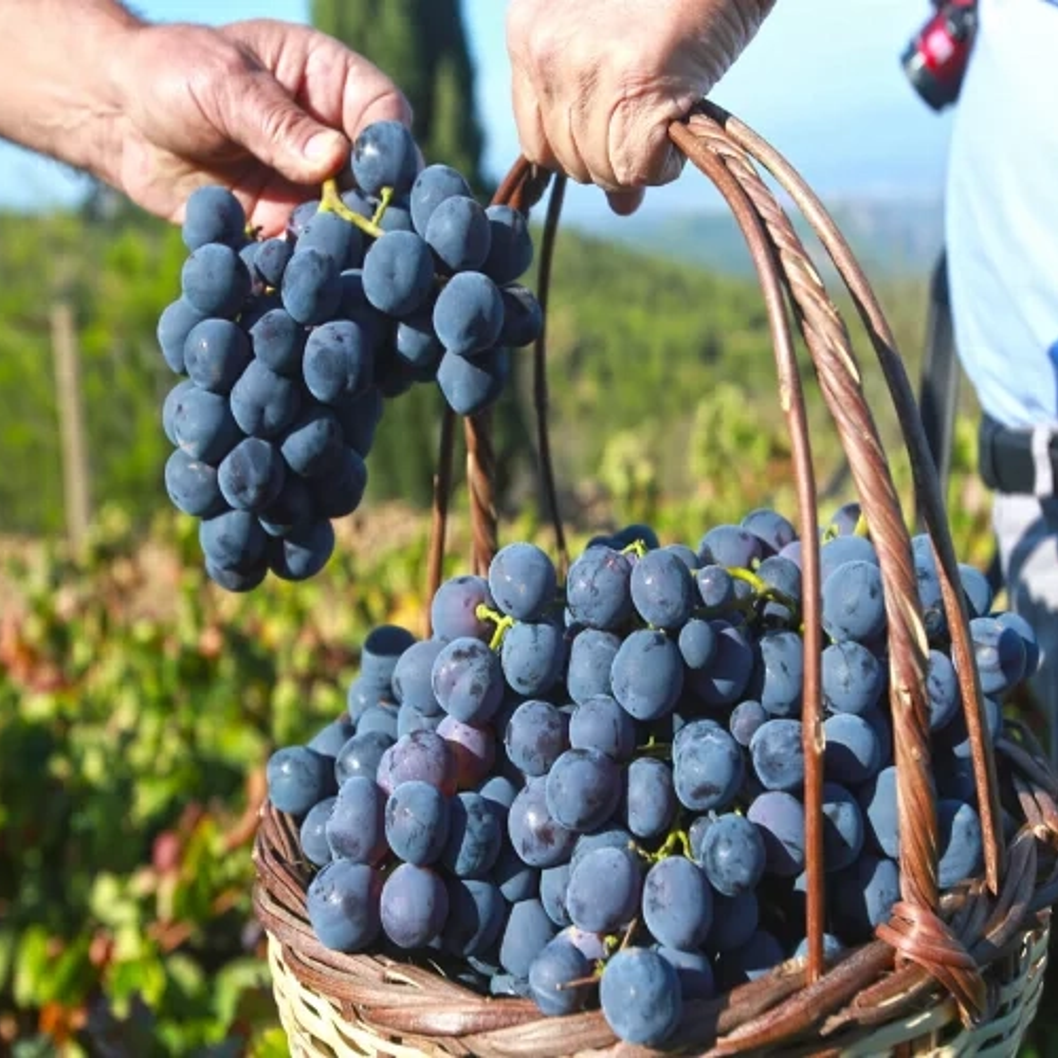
**Question:** 4 cm wide hole, the single grape at (640, 997) pass or not
Return a boolean.
**Answer:** true

**Question:** length the basket handle please
Answer in a sentence.
**Answer:** Along its longest axis, the basket handle measures 35.1 cm.

**Question:** What's the z-distance of the single grape at (640, 997) from the camera? Answer in a sentence.
**Answer:** Looking through the camera, the single grape at (640, 997) is about 67.9 cm away.

